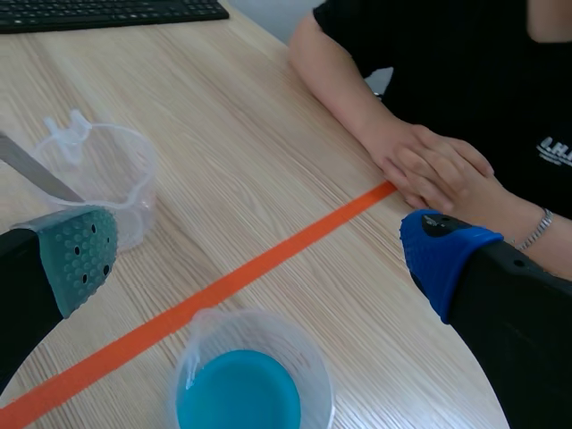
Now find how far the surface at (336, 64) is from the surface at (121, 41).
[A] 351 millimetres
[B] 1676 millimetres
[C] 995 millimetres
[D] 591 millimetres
A
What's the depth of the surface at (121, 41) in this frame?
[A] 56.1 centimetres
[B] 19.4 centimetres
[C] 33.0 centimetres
A
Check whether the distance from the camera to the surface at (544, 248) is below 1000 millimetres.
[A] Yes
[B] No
A
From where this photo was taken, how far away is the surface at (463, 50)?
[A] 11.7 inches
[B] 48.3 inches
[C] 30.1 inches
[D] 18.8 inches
D
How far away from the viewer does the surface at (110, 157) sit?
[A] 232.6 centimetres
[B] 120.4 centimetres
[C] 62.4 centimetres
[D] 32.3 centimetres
D
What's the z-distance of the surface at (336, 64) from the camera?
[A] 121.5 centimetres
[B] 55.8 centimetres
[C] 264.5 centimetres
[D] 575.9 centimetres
B
